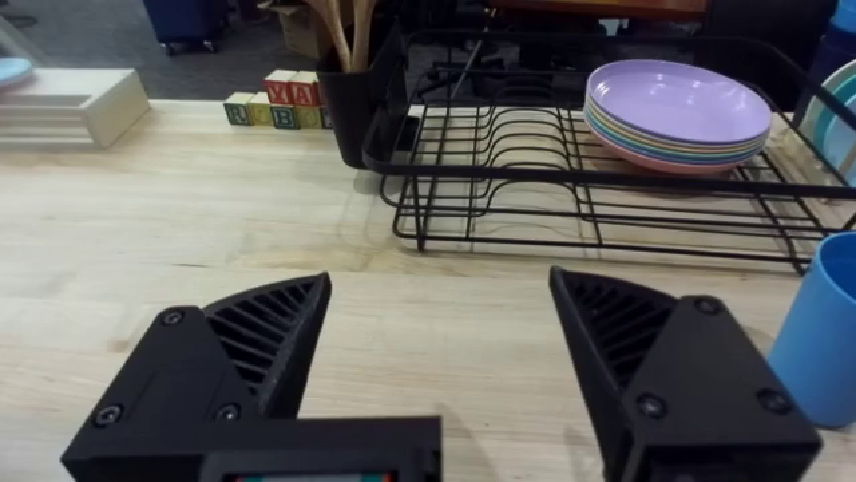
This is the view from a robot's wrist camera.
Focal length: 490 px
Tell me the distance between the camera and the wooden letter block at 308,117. 58.9 cm.
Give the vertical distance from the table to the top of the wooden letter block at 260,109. 3.1 cm.
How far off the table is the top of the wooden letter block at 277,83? 6.0 cm.
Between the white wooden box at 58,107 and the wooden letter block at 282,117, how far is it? 24.1 cm.
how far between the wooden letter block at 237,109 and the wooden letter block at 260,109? 2.9 cm.
